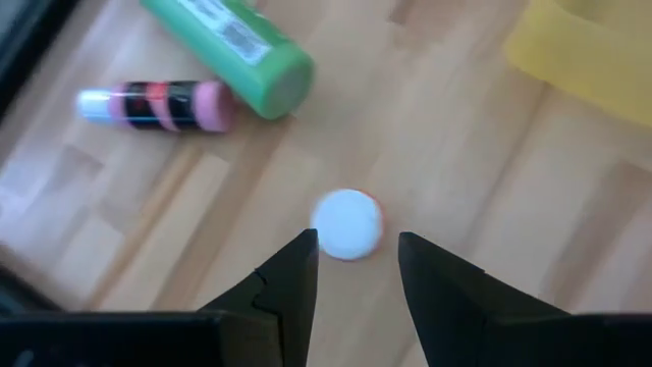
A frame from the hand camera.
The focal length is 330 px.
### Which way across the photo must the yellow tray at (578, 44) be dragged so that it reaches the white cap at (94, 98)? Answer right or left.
left

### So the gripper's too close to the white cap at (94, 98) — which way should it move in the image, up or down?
down

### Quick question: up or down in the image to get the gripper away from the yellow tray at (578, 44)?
down

